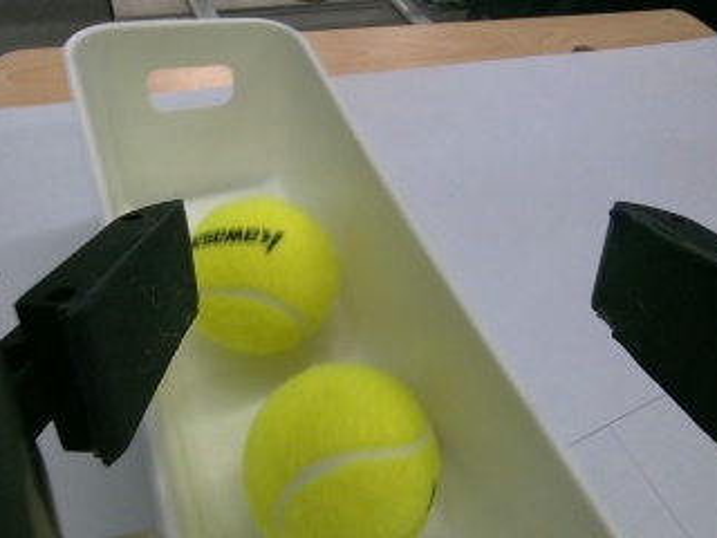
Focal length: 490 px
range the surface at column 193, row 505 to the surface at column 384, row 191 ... 0.14 m
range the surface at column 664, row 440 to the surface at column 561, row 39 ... 0.47 m
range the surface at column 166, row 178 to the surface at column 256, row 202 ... 0.10 m
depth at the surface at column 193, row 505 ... 0.19 m
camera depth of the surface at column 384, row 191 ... 0.17 m
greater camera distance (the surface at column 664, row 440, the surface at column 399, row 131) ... the surface at column 399, row 131
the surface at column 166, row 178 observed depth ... 0.27 m
